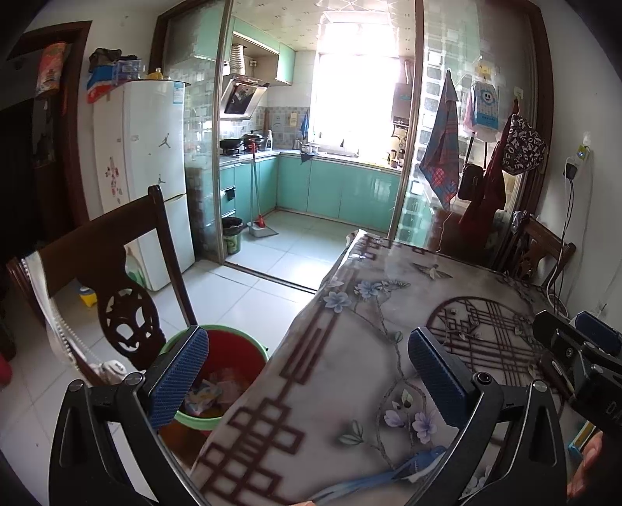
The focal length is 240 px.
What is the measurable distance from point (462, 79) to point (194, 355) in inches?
55.43

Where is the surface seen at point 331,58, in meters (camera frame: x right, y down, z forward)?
(0.329, -2.663, 2.397)

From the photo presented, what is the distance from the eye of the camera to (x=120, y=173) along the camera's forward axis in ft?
3.52

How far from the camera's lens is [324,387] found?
31.8cm

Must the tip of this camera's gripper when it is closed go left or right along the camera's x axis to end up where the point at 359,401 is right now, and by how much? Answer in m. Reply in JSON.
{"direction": "right", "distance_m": 0.077}

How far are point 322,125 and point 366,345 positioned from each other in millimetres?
3144

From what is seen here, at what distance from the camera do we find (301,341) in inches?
15.64

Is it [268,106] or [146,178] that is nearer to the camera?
[146,178]

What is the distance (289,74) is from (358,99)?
39.92 inches

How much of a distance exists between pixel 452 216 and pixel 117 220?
1.37 m

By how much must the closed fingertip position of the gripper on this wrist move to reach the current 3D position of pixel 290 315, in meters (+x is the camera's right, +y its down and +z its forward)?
(-0.101, 0.344, 1.341)

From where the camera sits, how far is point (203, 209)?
5.785 feet

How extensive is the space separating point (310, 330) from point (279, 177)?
2725 millimetres

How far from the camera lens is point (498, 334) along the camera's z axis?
0.41 m

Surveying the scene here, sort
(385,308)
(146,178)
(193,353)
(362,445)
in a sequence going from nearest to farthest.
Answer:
(193,353) → (362,445) → (385,308) → (146,178)

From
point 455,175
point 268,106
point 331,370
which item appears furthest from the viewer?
point 268,106

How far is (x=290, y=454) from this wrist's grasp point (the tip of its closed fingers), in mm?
234

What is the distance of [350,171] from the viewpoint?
2555mm

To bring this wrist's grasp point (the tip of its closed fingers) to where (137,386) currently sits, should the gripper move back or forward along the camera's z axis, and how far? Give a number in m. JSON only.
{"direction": "back", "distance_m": 0.072}

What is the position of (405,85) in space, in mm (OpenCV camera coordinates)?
(1160, -2004, 2118)

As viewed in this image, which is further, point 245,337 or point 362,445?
point 245,337

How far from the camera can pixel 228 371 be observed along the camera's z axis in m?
0.49

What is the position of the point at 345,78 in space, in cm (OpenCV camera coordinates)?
(49.9, -232.1, 248.2)

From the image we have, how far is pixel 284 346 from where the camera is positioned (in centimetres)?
39.0

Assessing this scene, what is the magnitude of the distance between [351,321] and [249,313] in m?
1.13

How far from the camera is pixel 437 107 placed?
892 millimetres

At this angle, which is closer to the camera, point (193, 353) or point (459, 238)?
point (193, 353)
